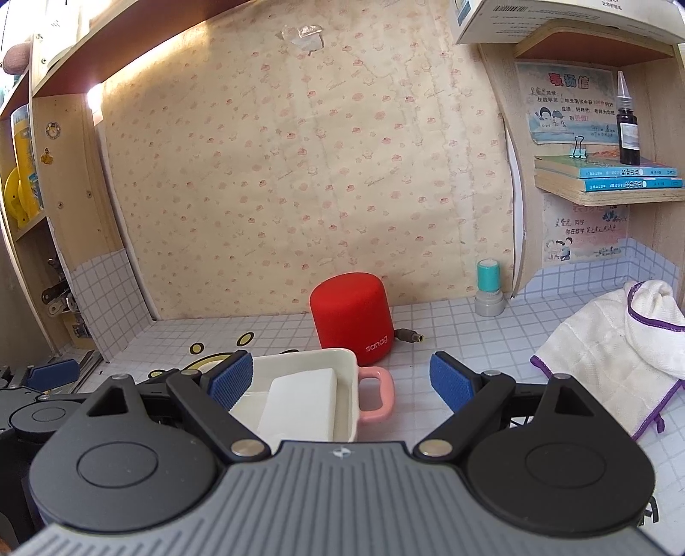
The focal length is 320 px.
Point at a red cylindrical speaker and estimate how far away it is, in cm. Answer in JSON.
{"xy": [350, 311], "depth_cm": 28.9}
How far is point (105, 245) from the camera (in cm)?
41.5
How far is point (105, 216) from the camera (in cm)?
41.4
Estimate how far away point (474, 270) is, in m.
0.381
